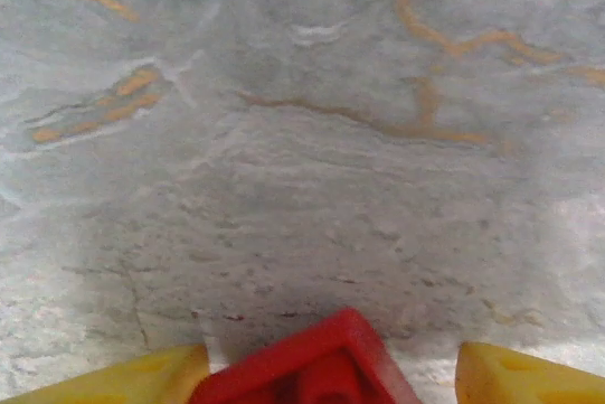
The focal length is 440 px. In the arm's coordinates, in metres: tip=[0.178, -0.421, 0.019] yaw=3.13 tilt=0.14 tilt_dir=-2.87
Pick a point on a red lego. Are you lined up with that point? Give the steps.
Red lego: at (322, 401)
Where the gripper would land: (330, 368)
Gap right in the image ≈ -0.004 m
Gap up in the image ≈ 0.012 m (measured in the arm's xy plane; from this camera angle, the point appears below the landing spot)
Image right, in the arm's axes = (cos(yaw), sin(yaw)) = (cos(3.13), sin(3.13)) = (-1.000, 0.012)
Image up, in the arm's axes = (-sin(yaw), cos(yaw)) = (-0.012, -1.000)
Move = gap right × image right + gap up × image up = -0.004 × (-1.000, 0.012) + 0.012 × (-0.012, -1.000) = (0.004, -0.012) m
Target = tip + move = (0.178, -0.421) + (0.004, -0.012) = (0.182, -0.433) m
Length of the move = √(0.004² + (-0.012)²) = 0.013 m
Lined up (within 0.02 m)? 0.013 < 0.02, so yes
